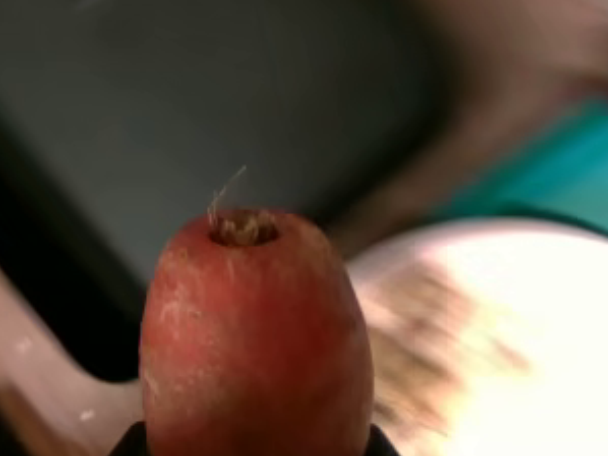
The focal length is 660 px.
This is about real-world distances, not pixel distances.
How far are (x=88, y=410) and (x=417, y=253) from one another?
6.44 inches

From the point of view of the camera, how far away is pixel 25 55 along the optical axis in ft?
0.89

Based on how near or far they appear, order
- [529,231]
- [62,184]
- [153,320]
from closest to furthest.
[153,320] → [529,231] → [62,184]

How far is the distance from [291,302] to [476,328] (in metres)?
0.19

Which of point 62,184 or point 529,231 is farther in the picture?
point 62,184

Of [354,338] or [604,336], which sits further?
[604,336]

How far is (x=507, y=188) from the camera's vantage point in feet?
0.80

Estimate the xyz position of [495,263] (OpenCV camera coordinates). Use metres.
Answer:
(0.069, 0.013, 0.247)

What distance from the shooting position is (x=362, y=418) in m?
0.08

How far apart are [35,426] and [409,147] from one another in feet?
0.69

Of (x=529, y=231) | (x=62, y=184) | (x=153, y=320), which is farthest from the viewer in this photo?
(x=62, y=184)

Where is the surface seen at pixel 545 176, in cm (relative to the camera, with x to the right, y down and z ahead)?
(8.5, -1.8, 24.0)

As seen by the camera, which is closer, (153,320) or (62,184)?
(153,320)

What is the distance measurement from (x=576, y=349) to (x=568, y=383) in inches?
0.53

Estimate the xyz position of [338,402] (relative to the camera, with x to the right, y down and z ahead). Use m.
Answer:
(0.004, 0.020, 0.076)

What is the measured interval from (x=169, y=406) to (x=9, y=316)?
9.68 inches

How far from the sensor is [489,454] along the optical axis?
0.850 feet

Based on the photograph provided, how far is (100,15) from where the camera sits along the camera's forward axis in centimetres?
26.2

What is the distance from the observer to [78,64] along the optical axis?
268 mm

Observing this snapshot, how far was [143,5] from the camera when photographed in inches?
10.16

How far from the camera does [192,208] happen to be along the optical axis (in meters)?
0.27

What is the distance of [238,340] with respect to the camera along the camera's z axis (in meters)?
0.07
